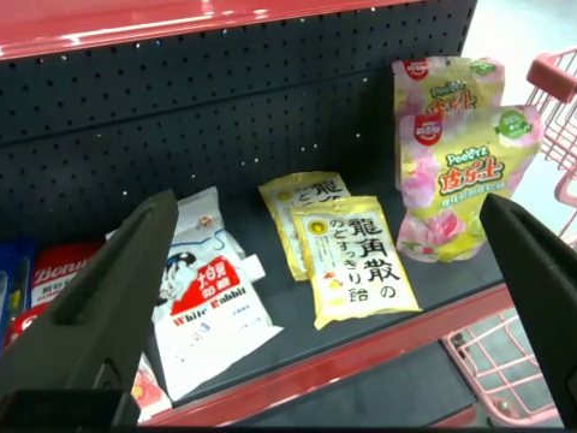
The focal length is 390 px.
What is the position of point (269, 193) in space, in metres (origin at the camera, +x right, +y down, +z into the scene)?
(-0.029, -0.035, 0.605)

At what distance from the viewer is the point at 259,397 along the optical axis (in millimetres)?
443

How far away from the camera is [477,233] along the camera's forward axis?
0.509 metres

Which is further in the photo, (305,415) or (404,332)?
(305,415)

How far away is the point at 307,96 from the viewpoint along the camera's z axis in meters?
0.550

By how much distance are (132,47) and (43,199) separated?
23.1 cm

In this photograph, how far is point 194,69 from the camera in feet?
1.560

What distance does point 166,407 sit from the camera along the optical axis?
0.411m

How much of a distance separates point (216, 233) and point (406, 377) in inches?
21.03

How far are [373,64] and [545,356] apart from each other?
525 millimetres

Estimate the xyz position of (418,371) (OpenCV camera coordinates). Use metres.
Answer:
(0.268, 0.318, 0.797)

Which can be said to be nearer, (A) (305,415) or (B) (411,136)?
(B) (411,136)

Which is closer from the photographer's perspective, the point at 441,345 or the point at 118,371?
the point at 118,371

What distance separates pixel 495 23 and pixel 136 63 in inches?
107.64

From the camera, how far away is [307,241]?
521 millimetres

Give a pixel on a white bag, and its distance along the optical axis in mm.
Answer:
(207, 300), 453 mm

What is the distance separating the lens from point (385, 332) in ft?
1.535

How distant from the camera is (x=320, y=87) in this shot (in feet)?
1.800
